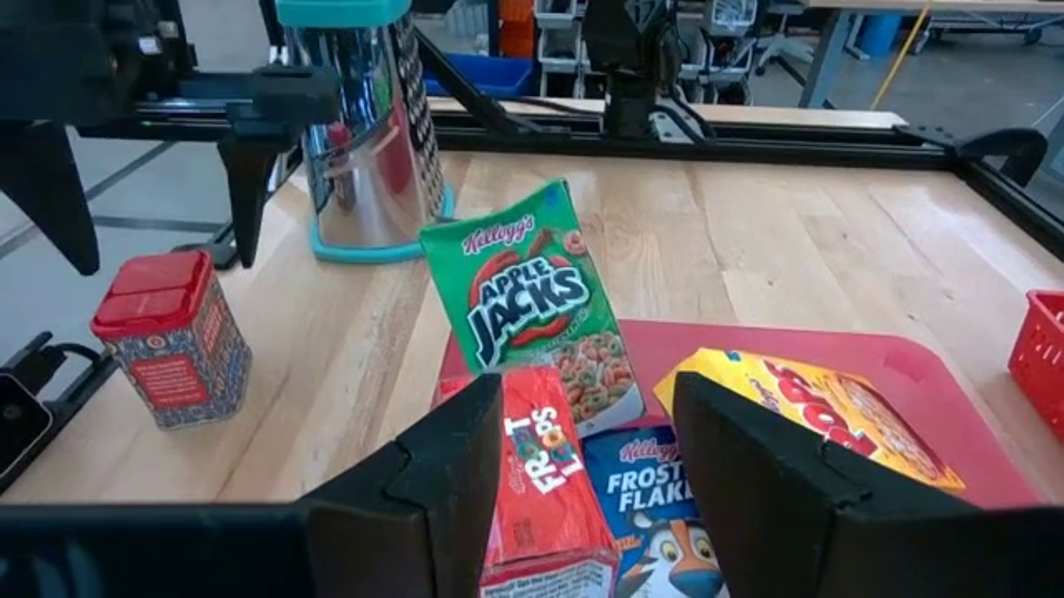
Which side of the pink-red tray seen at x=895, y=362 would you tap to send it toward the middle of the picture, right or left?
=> Right.
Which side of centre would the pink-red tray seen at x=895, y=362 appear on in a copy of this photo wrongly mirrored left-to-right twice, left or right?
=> Right.
